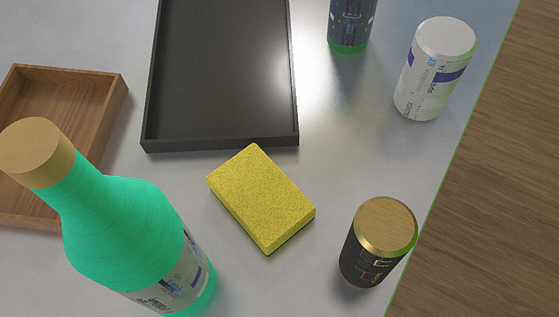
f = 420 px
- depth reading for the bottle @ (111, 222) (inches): 9.8
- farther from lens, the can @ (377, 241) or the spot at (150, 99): spot at (150, 99)
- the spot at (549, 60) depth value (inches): 57.8
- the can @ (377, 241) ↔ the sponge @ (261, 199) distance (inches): 6.5
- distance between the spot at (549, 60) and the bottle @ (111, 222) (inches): 65.2
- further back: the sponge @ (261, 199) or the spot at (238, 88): spot at (238, 88)
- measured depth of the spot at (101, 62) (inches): 23.9
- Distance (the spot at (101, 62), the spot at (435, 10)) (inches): 20.0
